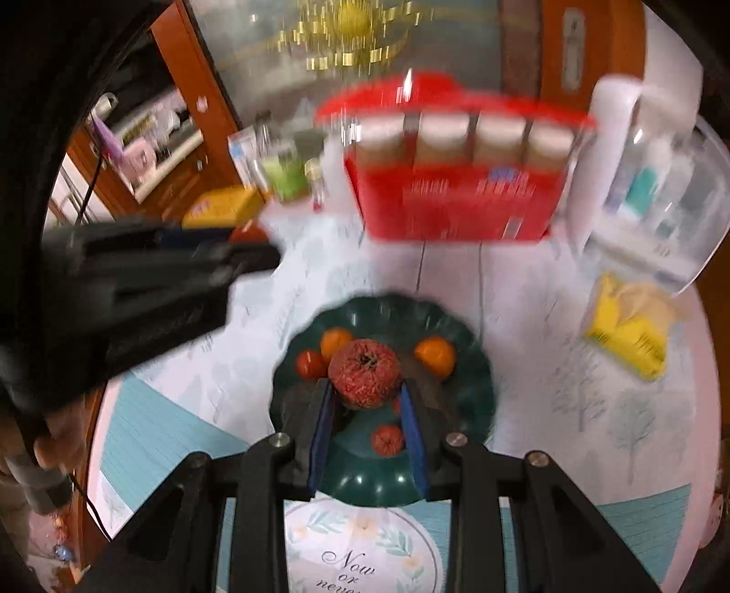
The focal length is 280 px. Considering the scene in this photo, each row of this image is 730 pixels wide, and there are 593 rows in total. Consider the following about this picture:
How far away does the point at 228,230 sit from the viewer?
148mm

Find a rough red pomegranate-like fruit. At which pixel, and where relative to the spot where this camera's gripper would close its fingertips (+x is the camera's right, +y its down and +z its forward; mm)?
(365, 372), offset (-1, -11, -11)

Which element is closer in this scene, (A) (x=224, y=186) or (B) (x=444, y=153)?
(B) (x=444, y=153)

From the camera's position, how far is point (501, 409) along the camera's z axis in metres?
0.265

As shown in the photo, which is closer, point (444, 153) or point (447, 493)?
point (447, 493)

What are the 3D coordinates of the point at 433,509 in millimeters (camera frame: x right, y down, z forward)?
(68, 198, 226)

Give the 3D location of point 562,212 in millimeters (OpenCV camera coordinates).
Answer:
(355, -183, 387)

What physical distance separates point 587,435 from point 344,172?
0.501 meters

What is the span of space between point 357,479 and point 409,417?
195 millimetres

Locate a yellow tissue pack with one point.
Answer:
(632, 324)

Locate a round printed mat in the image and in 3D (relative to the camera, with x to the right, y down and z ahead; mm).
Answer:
(365, 548), at (-1, 243, 213)

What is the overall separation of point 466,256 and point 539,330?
0.488ft

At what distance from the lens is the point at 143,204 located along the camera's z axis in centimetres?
92.0

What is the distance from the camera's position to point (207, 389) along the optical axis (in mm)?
339

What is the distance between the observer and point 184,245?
0.125 m

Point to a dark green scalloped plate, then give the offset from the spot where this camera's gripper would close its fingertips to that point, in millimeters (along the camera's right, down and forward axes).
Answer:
(475, 402), offset (110, 53, 129)

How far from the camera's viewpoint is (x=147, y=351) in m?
0.059

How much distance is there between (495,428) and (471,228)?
0.849ft

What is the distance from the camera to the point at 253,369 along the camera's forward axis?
1.127 ft

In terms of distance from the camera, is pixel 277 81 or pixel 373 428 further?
pixel 277 81

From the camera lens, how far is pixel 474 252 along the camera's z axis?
0.378m
